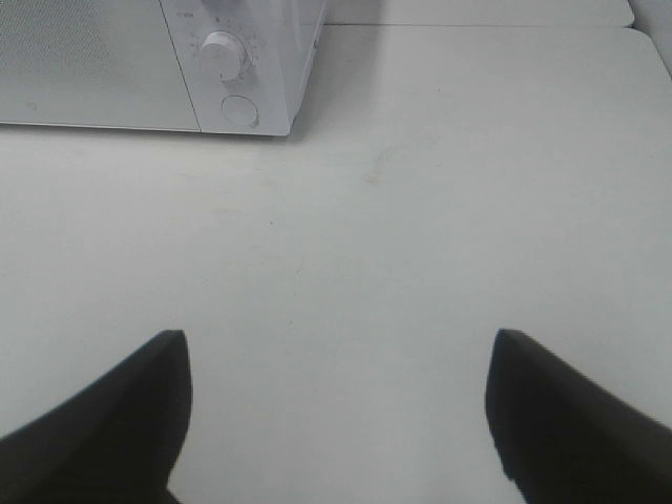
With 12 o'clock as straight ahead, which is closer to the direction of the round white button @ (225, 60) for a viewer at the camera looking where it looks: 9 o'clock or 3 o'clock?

9 o'clock

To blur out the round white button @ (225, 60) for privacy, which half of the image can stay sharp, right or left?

right

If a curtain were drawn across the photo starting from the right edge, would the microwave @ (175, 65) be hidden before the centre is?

no

